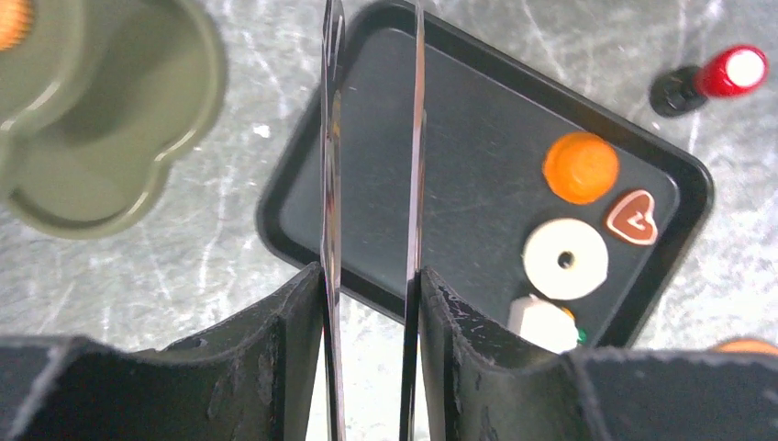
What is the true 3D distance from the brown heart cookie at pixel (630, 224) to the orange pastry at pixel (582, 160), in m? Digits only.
0.076
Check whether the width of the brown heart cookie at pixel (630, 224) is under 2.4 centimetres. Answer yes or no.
No.
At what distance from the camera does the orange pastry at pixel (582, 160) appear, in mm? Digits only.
329
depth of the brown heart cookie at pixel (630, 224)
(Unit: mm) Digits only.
345
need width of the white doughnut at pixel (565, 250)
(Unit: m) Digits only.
0.069
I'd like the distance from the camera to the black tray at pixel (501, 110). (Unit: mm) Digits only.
351
